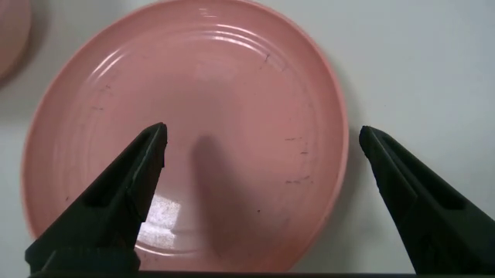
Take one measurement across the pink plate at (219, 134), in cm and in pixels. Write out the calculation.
Real size ≈ 18.4 cm
Endpoints: (29, 132), (348, 137)
Apparent size = sqrt((348 - 29)^2 + (137 - 132)^2) = 319 px
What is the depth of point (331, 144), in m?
0.132
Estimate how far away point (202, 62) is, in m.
0.173
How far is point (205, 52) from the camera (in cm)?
17.5
